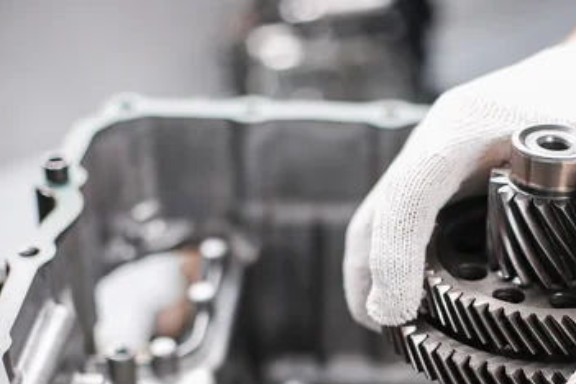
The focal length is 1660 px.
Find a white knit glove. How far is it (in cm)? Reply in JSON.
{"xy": [484, 148], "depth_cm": 88.5}
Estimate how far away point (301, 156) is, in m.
1.105
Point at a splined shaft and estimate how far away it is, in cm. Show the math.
Pixel: (542, 210)
Edges: (537, 284), (547, 125)
Size in pixels = √((547 - 537)² + (284 - 125)²) = 159 px
Physical size ≈ 8.1 cm
Distance = focal length · physical size / size in pixels = 1660 · 8.1 / 159 = 84.6 cm
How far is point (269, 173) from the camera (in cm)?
111.4
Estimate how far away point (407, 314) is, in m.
0.844
